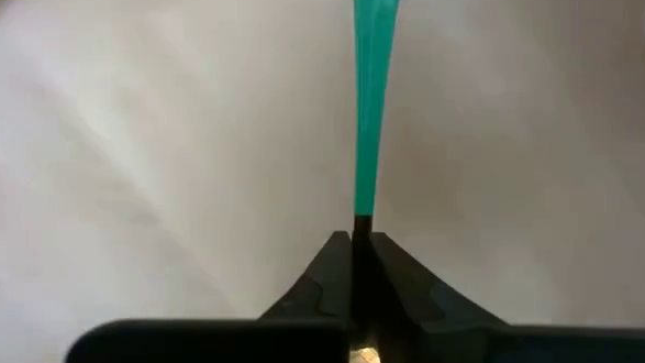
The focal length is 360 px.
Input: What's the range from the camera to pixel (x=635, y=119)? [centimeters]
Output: In camera coordinates, pixel (x=635, y=119) has a depth of 9.6 cm.
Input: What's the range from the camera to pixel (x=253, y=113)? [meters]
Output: From the viewpoint of this photo, pixel (x=253, y=113) is 0.116 m away.
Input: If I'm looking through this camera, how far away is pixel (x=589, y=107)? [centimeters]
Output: The distance from the camera to pixel (x=589, y=107) is 9.7 cm.
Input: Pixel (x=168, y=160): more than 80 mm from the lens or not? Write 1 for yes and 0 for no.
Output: 1
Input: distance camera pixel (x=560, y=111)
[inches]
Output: The distance from the camera to pixel (x=560, y=111) is 3.9 in.
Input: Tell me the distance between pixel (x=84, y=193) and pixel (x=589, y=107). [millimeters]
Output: The real-world distance between pixel (x=84, y=193) and pixel (x=589, y=107) is approximately 173 mm.
